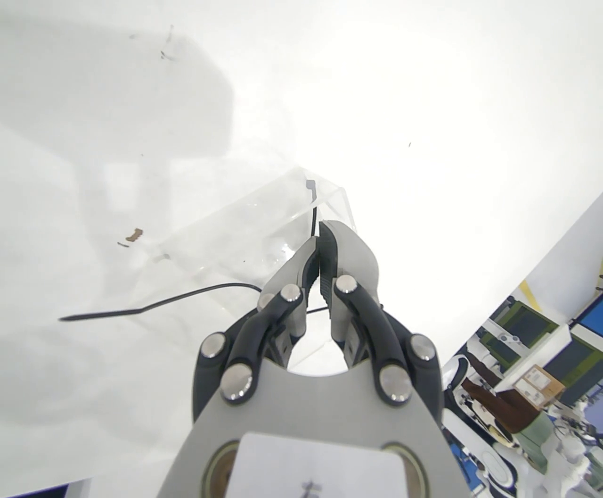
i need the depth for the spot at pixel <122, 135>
Looks like 3.3in.

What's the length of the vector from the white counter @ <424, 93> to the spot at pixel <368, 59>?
Approximately 1.8in.

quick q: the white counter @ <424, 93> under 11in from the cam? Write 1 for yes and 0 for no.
1

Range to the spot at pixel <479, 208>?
Around 8.4in.

